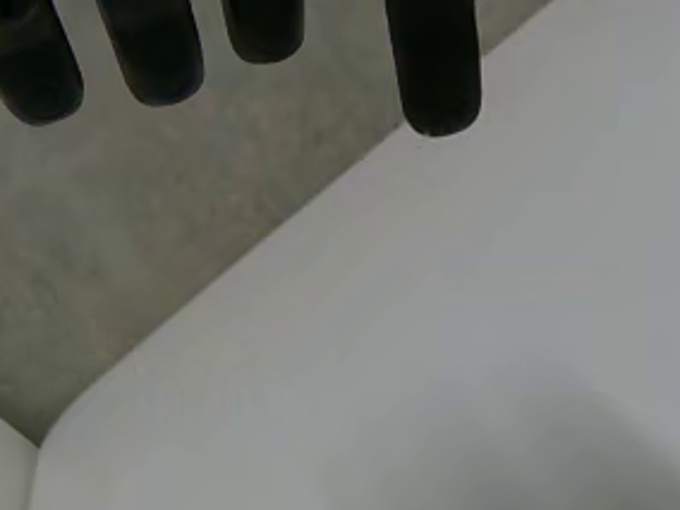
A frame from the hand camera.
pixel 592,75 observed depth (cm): 52.8
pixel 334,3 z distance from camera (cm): 62.8
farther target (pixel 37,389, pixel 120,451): pixel 37,389
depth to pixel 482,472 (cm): 31.3
